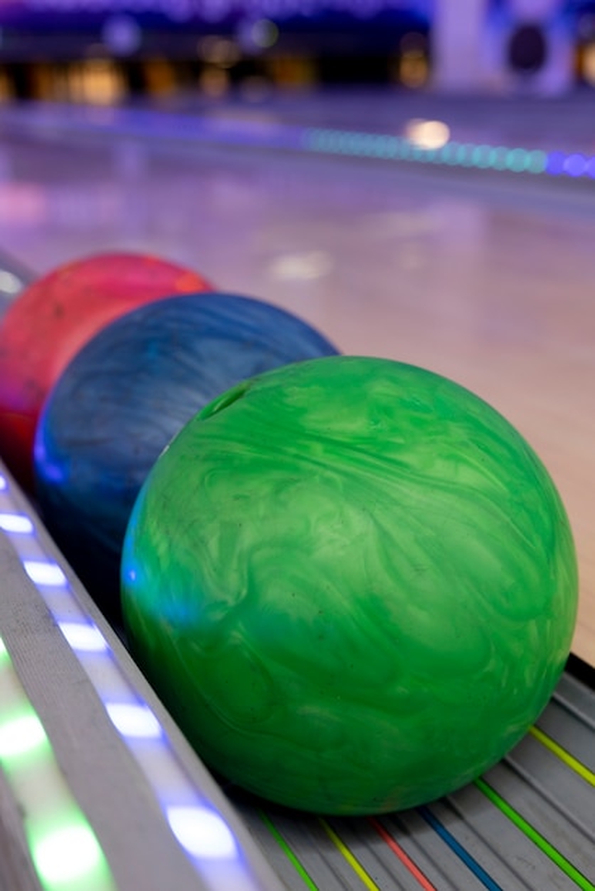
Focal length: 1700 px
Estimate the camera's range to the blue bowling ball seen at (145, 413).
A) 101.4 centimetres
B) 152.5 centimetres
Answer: A) 101.4 centimetres
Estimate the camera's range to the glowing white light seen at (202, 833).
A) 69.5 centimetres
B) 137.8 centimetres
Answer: A) 69.5 centimetres
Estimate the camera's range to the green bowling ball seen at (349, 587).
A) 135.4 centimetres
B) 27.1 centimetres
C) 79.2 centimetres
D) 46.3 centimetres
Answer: C) 79.2 centimetres
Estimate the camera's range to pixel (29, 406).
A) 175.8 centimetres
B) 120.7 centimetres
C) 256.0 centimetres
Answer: B) 120.7 centimetres
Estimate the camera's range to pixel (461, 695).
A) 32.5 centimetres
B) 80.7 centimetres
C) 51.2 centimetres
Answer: B) 80.7 centimetres
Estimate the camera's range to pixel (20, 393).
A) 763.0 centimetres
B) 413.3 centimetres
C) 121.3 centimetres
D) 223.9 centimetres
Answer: C) 121.3 centimetres
